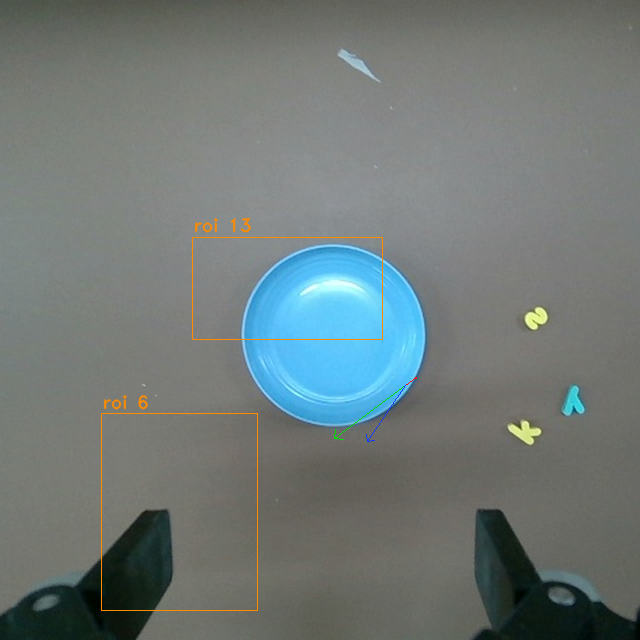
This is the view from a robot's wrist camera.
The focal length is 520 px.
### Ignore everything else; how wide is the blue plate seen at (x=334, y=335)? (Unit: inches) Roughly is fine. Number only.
8

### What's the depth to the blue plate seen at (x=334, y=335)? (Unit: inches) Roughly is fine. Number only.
23

